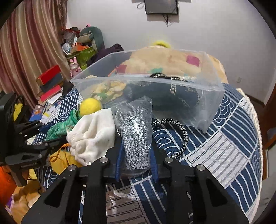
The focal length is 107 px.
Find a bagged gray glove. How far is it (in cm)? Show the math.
Position in the image: (135, 134)
Edges: (121, 137), (152, 136)
Apparent size = √((152 - 121)² + (137 - 136)²) = 31 px
Real size ≈ 3.2 cm
Distance = focal length · real size / apparent size = 107 · 3.2 / 31 = 11.0 cm
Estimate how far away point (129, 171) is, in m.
0.100
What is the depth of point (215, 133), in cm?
12.2
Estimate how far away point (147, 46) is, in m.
1.272
